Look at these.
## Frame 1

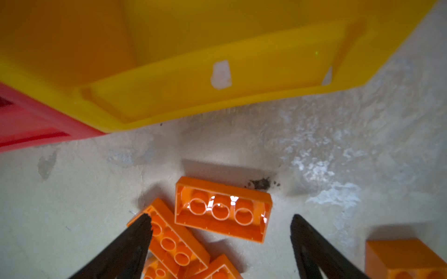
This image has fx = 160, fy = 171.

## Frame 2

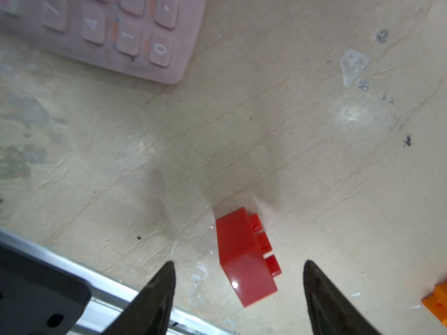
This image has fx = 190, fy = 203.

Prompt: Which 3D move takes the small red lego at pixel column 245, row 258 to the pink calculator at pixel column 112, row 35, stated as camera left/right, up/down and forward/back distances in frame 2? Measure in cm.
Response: 4.9 cm left / 8.5 cm up / 1.8 cm back

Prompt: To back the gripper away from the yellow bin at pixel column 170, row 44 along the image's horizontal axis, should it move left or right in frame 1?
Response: right

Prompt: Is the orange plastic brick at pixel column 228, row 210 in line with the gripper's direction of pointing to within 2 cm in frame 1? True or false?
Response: true

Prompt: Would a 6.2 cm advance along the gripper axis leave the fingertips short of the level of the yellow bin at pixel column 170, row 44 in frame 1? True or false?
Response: false

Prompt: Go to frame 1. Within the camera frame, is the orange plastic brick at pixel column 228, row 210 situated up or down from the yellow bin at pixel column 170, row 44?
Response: down

